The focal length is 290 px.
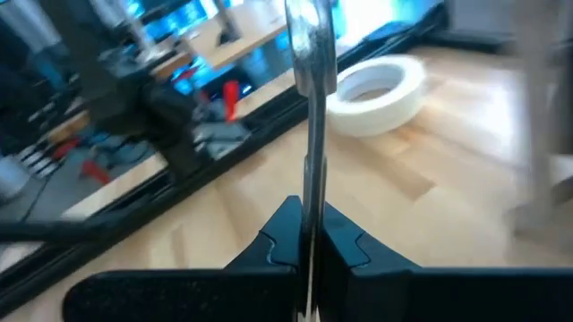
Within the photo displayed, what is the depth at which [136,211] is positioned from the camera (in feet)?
1.190

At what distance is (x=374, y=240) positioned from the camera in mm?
71

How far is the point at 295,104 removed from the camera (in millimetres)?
404

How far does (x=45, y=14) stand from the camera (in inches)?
10.68

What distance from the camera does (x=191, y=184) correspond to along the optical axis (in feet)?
1.230

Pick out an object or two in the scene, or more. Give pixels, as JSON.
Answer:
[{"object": "silver wrench", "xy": [313, 133]}]

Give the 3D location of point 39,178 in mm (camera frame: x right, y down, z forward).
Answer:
(-1281, 106, 1508)

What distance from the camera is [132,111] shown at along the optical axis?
304mm

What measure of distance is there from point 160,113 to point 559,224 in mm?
352

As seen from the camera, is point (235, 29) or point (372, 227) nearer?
point (372, 227)

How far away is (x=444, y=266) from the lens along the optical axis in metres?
0.189

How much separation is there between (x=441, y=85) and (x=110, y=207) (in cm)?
44.4

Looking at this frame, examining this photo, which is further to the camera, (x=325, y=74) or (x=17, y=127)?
(x=17, y=127)

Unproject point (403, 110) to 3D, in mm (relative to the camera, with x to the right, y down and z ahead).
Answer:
(121, -49, 297)

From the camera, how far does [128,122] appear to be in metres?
0.314

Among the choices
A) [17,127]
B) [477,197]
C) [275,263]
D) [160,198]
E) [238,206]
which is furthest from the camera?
[17,127]

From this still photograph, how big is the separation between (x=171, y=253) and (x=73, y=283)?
14.1cm

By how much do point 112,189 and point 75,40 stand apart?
0.292 metres
